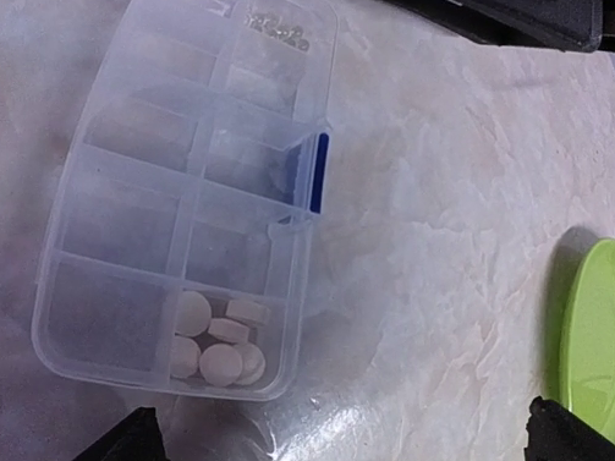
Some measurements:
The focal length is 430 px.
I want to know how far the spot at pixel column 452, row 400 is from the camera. The range from the camera to the spot at pixel column 452, row 400 is 0.162 m.
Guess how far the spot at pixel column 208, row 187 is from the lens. The estimated depth of the spot at pixel column 208, row 187 from the camera is 0.127 m.
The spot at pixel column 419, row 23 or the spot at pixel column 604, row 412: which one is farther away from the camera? Between the spot at pixel column 604, row 412 and the spot at pixel column 419, row 23, the one that lies farther from the camera is the spot at pixel column 604, row 412.
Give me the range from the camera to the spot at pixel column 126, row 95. The spot at pixel column 126, row 95 is at a depth of 0.117 m.
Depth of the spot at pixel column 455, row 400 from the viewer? The spot at pixel column 455, row 400 has a depth from the camera of 0.163 m.
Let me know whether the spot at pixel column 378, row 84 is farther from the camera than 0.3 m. no
